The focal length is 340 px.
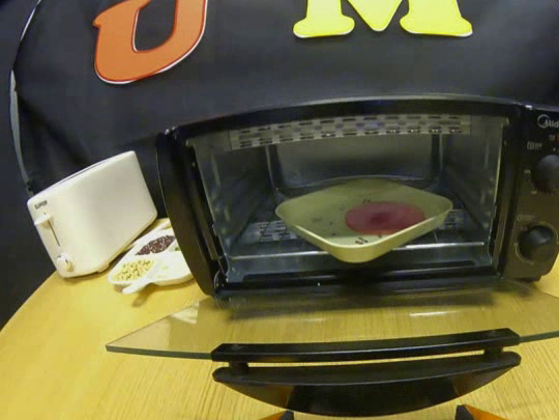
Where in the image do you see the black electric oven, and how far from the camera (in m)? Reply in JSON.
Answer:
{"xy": [360, 193], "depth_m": 0.332}

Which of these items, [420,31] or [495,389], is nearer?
[495,389]

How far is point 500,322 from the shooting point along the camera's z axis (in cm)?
19.5

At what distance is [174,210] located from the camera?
0.874 feet

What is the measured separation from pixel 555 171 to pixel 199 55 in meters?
0.598

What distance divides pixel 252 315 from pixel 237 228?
0.327 feet

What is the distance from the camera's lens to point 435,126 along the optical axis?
20.2 cm

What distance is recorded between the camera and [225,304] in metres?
0.304

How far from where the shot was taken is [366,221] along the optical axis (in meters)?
0.279

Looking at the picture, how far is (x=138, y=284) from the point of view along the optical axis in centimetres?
35.3

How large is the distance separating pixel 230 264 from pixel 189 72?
1.515 ft

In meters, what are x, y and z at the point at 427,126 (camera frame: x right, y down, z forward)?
(0.094, -0.069, 0.204)

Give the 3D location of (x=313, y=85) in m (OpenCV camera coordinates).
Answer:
(0.042, -0.246, 0.539)

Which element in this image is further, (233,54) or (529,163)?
(233,54)

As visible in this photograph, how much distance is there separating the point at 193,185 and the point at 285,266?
110 millimetres

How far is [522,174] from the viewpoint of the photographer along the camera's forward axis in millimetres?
185

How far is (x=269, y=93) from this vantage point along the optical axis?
55.5 cm

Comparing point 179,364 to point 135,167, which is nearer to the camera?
point 179,364
